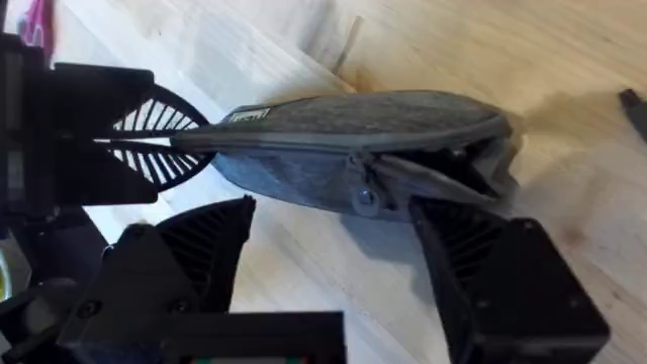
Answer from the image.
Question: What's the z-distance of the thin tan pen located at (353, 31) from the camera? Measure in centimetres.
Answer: 28

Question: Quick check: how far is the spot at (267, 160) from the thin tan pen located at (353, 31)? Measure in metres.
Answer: 0.13

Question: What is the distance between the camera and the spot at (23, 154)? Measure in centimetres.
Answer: 19

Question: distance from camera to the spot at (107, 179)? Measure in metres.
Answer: 0.22

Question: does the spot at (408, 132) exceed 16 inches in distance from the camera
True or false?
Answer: false

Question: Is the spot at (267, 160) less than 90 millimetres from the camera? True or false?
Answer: false

